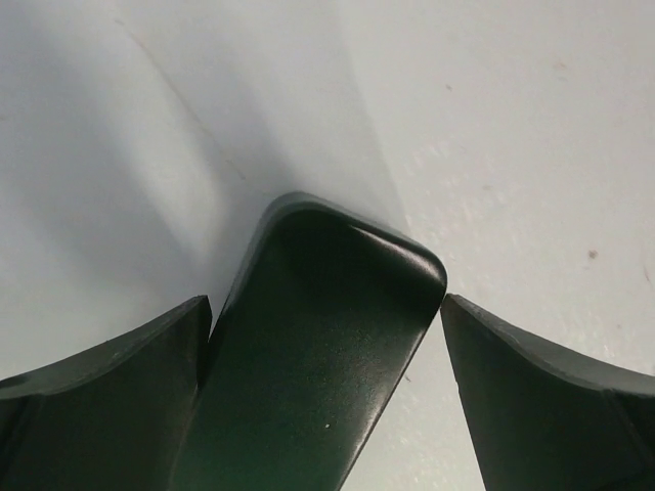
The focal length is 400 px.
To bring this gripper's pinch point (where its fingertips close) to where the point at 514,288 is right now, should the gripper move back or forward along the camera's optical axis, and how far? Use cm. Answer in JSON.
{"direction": "forward", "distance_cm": 3.3}

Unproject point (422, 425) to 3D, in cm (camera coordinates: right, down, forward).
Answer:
(4.4, 8.6, 19.3)

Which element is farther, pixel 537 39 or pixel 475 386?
pixel 537 39

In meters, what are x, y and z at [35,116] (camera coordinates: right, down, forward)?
(-0.095, -0.043, 0.127)

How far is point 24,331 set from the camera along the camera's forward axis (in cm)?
14.4

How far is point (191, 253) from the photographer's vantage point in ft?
0.487

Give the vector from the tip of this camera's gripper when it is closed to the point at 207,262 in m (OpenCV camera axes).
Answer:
(-0.045, -0.013, 0.001)

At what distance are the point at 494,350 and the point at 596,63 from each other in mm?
133

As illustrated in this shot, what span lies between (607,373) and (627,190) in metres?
0.142

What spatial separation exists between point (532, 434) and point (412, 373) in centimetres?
10.1

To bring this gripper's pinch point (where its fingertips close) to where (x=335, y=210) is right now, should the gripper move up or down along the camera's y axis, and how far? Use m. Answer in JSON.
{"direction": "up", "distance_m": 0.030}

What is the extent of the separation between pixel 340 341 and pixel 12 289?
0.382 ft

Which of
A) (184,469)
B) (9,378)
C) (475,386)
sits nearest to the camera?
(9,378)

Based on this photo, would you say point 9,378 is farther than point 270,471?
No

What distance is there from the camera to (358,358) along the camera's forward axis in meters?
0.140

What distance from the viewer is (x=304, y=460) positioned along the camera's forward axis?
0.481ft

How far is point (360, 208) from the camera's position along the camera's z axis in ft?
0.515

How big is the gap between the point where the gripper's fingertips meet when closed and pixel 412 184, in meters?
0.056

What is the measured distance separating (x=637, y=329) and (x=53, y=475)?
0.247 metres

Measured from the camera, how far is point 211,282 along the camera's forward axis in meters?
0.153

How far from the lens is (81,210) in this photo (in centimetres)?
13.7

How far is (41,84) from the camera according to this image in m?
0.125

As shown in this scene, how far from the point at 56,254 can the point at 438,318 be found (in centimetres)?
15.2

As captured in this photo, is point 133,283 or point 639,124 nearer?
point 133,283

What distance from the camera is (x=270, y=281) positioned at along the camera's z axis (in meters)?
0.129

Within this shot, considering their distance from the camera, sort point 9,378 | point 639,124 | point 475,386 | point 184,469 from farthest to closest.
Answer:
point 639,124 > point 184,469 > point 475,386 > point 9,378

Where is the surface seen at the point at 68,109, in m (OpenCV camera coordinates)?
(-0.085, -0.045, 0.129)
